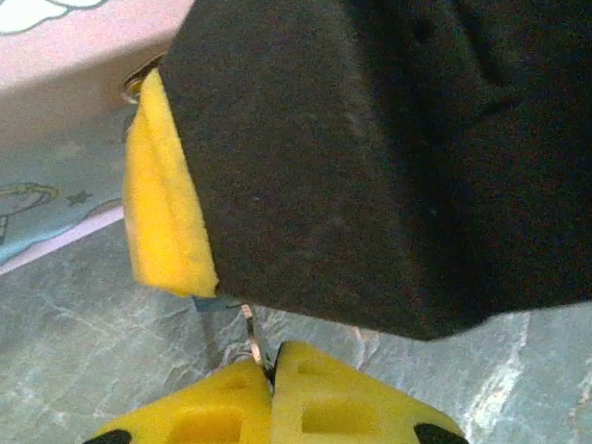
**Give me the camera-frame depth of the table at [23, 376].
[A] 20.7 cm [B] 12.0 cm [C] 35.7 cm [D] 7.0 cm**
[B] 12.0 cm

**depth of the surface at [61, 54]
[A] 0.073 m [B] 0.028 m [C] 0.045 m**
[A] 0.073 m

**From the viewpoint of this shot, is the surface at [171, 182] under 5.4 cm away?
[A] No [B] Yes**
[A] No

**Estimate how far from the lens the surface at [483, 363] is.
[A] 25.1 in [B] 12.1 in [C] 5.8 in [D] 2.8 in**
[C] 5.8 in

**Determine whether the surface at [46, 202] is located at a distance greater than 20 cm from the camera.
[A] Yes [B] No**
[B] No

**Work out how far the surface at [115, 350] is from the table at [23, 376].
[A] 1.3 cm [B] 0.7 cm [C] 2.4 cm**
[C] 2.4 cm

